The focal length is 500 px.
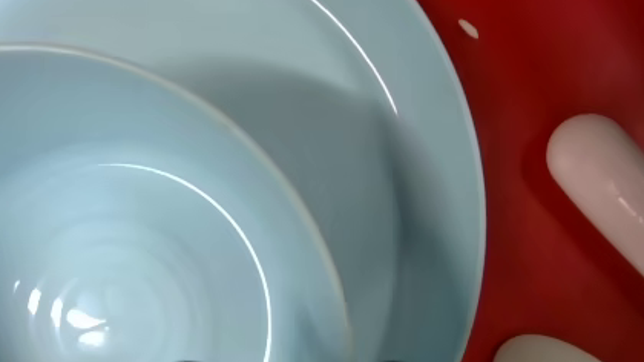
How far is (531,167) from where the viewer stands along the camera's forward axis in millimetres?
138

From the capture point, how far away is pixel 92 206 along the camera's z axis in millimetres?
124

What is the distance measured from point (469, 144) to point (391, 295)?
0.140 feet

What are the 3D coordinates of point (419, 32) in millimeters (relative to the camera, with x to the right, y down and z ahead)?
(23, -35, 123)

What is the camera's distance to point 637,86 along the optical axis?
140mm

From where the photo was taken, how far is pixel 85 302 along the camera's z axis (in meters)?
0.126

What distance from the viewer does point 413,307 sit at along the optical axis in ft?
0.410

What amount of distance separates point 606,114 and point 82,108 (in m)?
0.134

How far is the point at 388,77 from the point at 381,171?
0.024 metres

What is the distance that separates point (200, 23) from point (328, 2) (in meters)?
0.038

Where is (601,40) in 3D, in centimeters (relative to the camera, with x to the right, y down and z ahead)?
(7.6, -3.8, 14.2)

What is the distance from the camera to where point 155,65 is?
5.54 inches

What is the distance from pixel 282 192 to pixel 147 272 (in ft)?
0.135

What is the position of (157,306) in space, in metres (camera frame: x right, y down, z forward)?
(-0.043, 0.032, 0.126)

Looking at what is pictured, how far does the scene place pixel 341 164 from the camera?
0.450 feet

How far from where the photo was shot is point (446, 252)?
4.79 inches

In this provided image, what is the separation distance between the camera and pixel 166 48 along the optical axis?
5.59 inches

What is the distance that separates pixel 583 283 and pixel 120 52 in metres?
0.144
